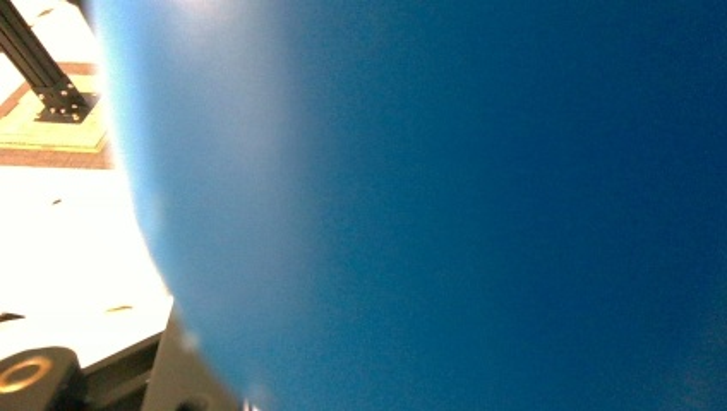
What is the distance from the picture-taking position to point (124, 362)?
0.065 meters

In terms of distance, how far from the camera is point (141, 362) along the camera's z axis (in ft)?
0.218

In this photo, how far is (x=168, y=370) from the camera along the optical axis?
2.34 inches
